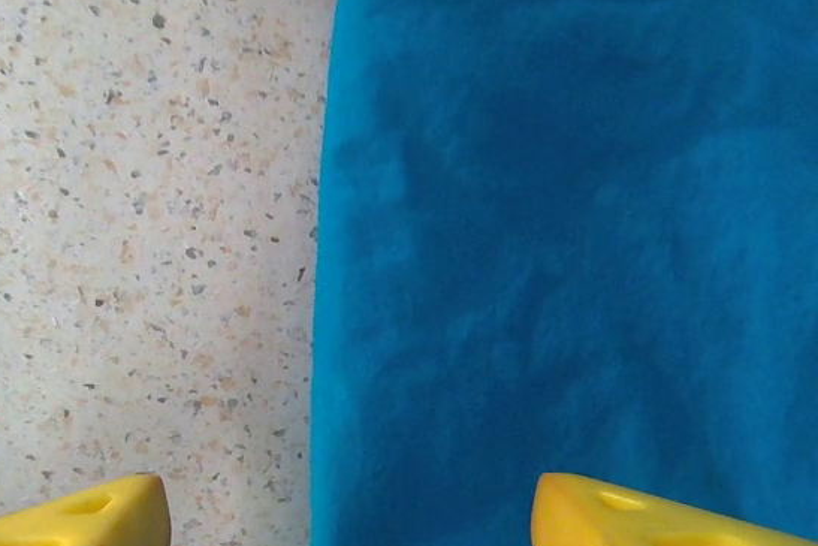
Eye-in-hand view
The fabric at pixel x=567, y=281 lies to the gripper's right.
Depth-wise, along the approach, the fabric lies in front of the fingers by 8.5 cm.
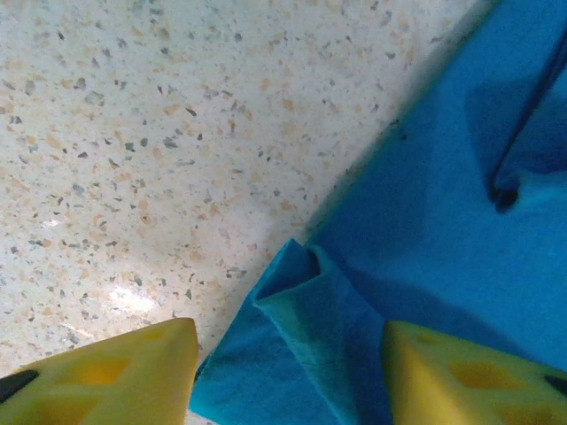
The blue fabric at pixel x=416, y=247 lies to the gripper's right.
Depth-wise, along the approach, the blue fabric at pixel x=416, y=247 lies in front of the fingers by 2.7 cm.
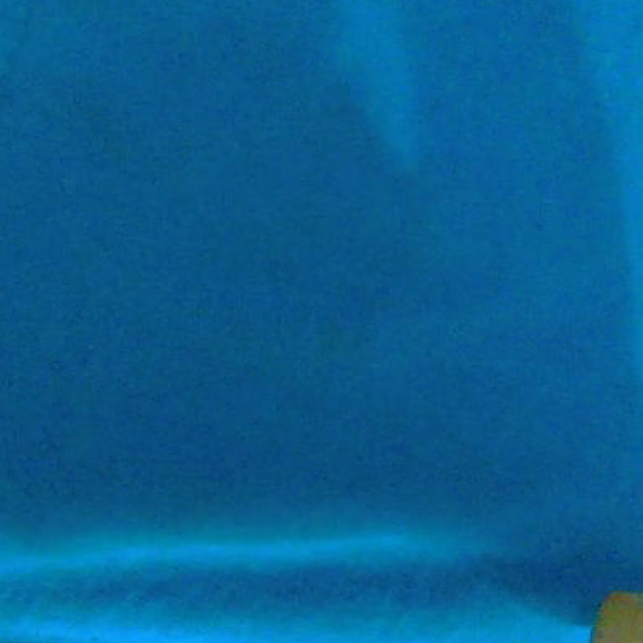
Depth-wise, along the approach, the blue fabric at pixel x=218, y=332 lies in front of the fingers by 1.5 cm.
